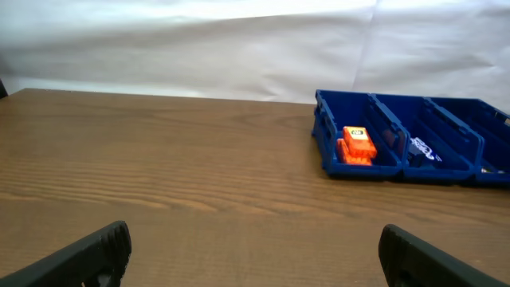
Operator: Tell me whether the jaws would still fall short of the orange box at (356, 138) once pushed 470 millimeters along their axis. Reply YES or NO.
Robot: NO
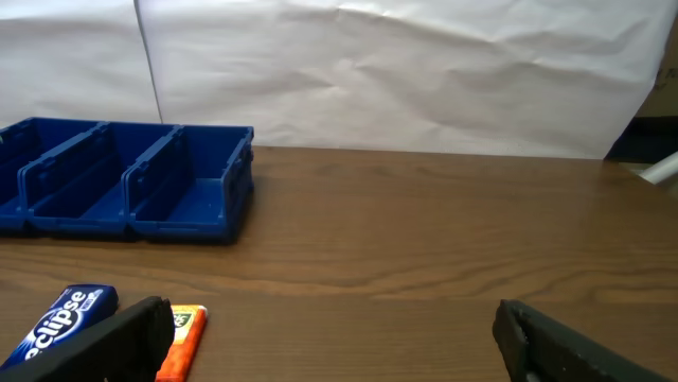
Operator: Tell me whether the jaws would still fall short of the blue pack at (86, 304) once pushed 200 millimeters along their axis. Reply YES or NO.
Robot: NO
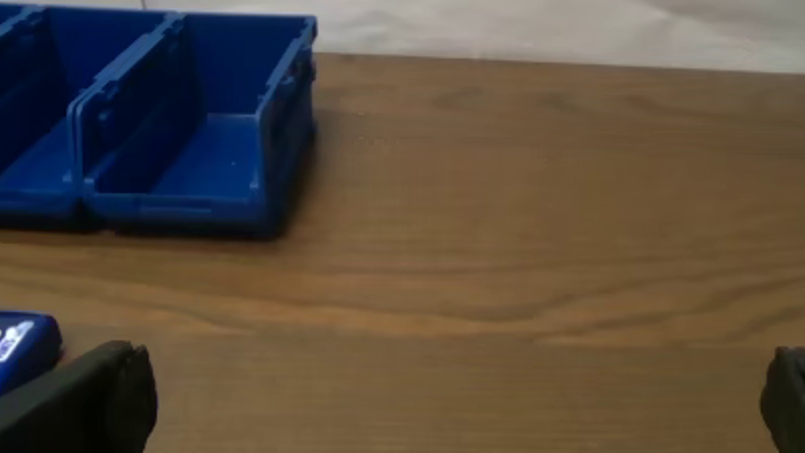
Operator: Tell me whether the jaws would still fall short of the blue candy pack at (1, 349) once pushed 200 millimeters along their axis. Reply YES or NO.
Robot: NO
